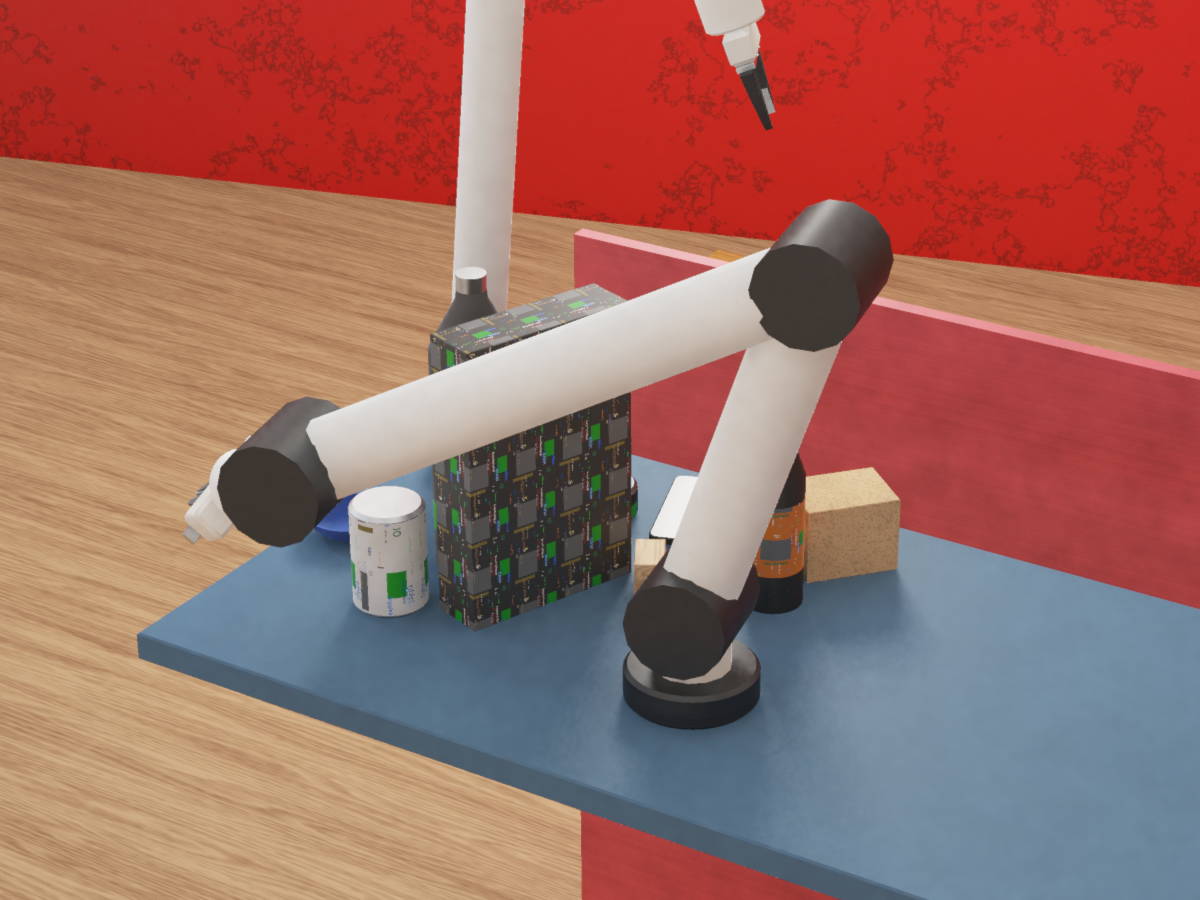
**Quick one: depth of the spot at pixel (362, 390) in metres?**
5.41 m.

**Along the viewing direction, how far away is the can seen at (389, 552) in metres?**
2.78 m.

**i need the depth for the spot at pixel (656, 323)
Answer in metres.**
2.45 m.

**Camera-to-spot at pixel (776, 525) range in metres?**
2.78 m.

**the depth at the box seen at (532, 485) in metres?**
2.77 m.

**Estimate how far from the lens the spot at pixel (750, 85) is. Answer in metres.**
2.89 m.

**Depth to the spot at pixel (792, 271), please. Answer in metres.**
2.41 m.

